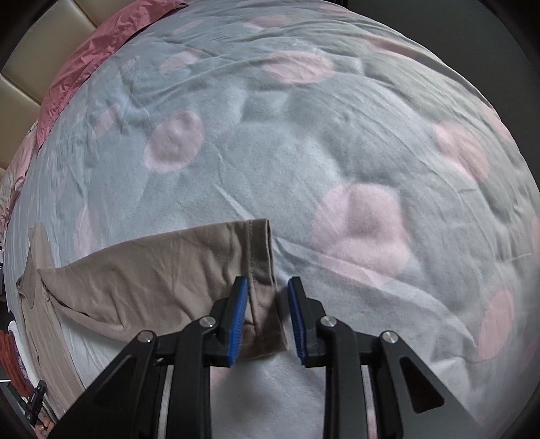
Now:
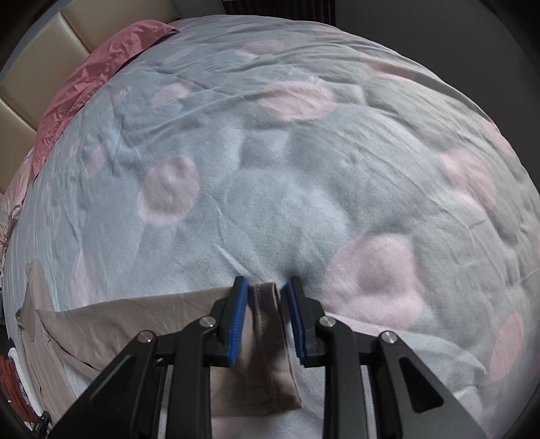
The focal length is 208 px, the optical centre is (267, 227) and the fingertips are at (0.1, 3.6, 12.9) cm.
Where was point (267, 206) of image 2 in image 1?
[264, 152]
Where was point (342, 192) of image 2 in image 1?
[334, 144]
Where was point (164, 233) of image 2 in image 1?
[168, 178]
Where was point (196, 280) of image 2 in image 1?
[194, 217]
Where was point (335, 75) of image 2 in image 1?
[337, 48]
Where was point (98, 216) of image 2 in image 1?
[104, 171]
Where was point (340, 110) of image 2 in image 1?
[338, 77]
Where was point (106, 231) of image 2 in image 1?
[111, 182]
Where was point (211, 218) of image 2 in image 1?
[213, 163]
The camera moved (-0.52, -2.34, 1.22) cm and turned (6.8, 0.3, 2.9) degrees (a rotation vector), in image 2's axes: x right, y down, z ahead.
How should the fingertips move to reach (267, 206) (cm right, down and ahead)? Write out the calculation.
Match in image 1: (264, 152)
Lens distortion: too large to triangulate
Depth by eye: about 14.1 cm
Right of the camera = (x - centre x) * depth / focal length = (267 - 267) * 14.1 / 208 = 0.0 cm
Down from the camera = (y - centre y) * depth / focal length = (206 - 227) * 14.1 / 208 = -1.4 cm
From the fingertips = (right, down, depth) - fingertips = (0.0, -1.4, 14.1) - (0.1, 3.6, 12.9) = (-0.1, -5.0, 1.2) cm
Between the fingers? no
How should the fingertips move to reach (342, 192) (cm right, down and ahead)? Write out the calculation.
Match in image 1: (334, 144)
Lens distortion: too large to triangulate
Depth by eye: about 13.4 cm
Right of the camera: about 5.1 cm
Down from the camera: about -2.4 cm
From the fingertips = (right, down, depth) - fingertips = (5.1, -2.4, 13.4) - (0.1, 3.6, 12.9) = (5.0, -6.0, 0.5) cm
Between the fingers? no
